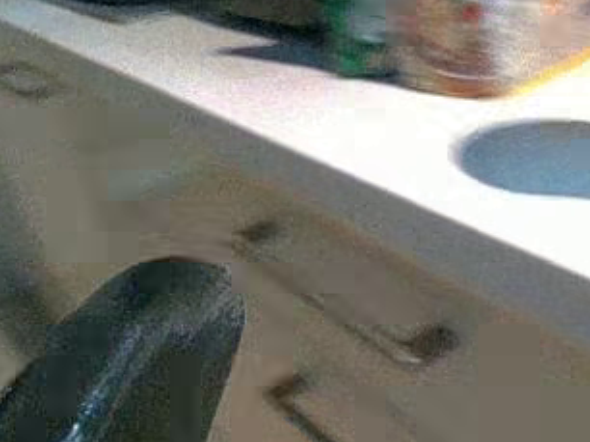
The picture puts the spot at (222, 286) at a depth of 10 centimetres.
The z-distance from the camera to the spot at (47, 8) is 91 centimetres.
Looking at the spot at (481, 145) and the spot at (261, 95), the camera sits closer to the spot at (481, 145).
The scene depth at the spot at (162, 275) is 9 centimetres.
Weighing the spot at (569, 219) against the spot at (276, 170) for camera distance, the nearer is the spot at (569, 219).
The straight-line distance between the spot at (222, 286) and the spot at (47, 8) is 89 centimetres.
